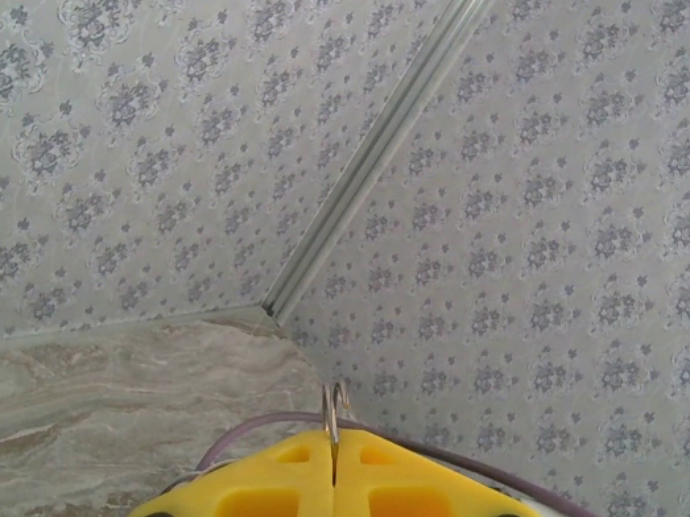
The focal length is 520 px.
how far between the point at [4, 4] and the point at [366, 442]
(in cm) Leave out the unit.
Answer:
44
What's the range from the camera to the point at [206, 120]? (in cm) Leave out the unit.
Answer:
58
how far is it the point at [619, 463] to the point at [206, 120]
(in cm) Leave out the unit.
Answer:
68
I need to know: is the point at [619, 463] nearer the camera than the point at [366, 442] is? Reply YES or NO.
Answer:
NO
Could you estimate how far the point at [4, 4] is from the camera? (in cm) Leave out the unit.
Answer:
37
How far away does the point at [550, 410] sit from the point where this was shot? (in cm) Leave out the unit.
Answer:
73
